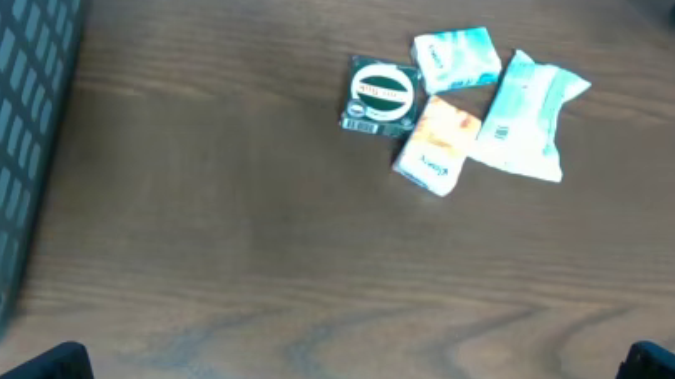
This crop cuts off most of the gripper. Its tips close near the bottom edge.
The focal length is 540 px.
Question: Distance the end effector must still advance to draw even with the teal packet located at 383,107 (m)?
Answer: Approx. 0.384 meters.

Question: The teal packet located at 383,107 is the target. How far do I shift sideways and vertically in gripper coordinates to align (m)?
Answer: 0.027 meters to the right; 0.077 meters down.

